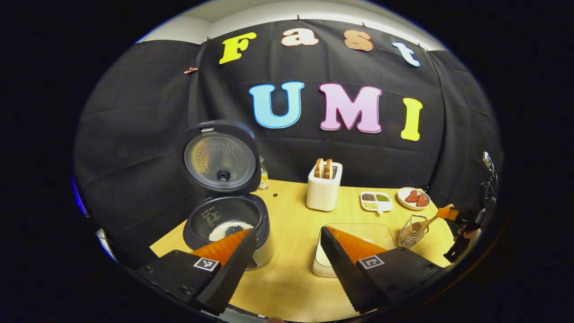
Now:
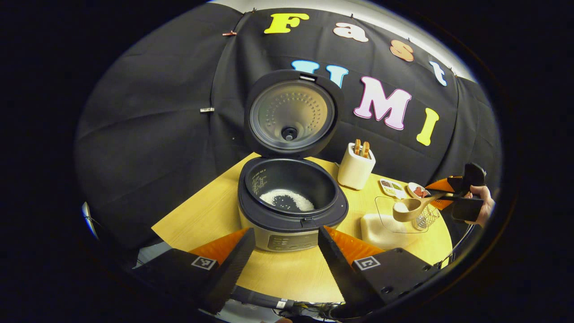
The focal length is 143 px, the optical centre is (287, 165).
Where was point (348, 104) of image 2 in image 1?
[313, 120]
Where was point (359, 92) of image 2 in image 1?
[321, 104]
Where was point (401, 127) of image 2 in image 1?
[378, 129]
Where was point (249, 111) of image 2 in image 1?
[185, 164]
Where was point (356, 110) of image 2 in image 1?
[322, 124]
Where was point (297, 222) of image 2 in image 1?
hidden
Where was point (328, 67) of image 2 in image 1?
[283, 86]
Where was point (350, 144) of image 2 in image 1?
[315, 165]
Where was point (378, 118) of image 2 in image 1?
[349, 126]
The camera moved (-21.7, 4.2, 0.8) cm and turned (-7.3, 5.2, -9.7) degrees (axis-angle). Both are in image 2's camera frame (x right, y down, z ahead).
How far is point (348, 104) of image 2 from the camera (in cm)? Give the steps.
Same point in image 1: (313, 120)
Lens distortion: too large to triangulate
Estimated depth ≈ 66.5 cm
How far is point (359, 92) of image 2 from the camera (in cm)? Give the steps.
Same point in image 1: (321, 104)
Lens distortion: too large to triangulate
Estimated depth ≈ 61.6 cm
